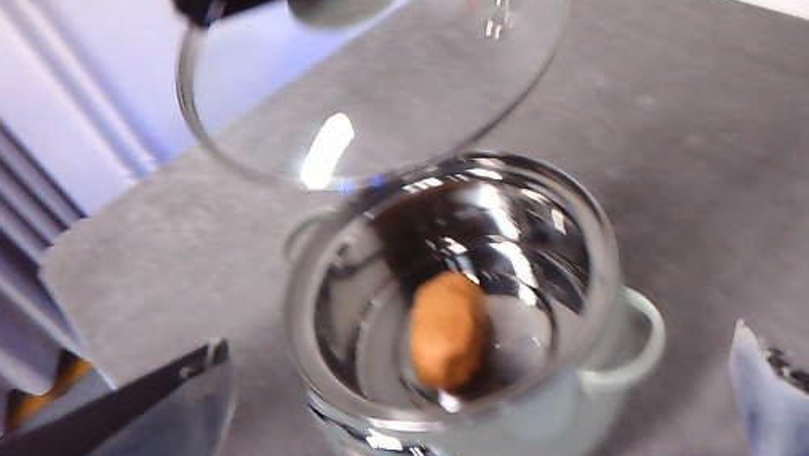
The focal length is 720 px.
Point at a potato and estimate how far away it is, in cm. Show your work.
Position in the image: (448, 330)
Edge pixels: (441, 391), (455, 270)
Apparent span = √((455 - 441)² + (391 - 270)²) = 122 px
Actual span ≈ 8.9 cm
Distance = focal length · actual span / apparent span = 720 · 8.9 / 122 = 52.5 cm
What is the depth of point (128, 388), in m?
0.105
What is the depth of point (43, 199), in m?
1.400
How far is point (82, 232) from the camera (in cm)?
81.9
